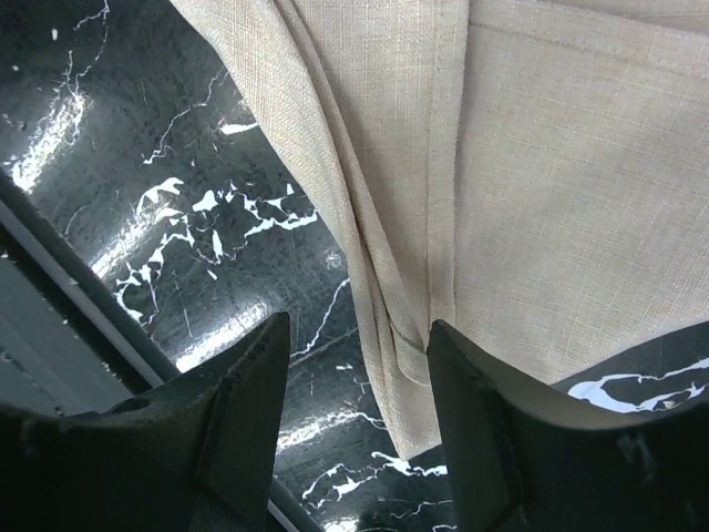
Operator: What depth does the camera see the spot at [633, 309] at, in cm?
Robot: 16.1 cm
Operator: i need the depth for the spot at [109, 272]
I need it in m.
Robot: 0.228 m
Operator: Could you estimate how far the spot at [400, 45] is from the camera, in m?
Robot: 0.141 m
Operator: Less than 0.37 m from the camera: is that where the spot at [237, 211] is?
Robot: Yes
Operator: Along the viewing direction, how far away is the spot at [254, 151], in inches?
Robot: 7.0 in
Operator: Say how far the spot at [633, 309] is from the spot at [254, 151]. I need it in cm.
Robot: 16.0 cm
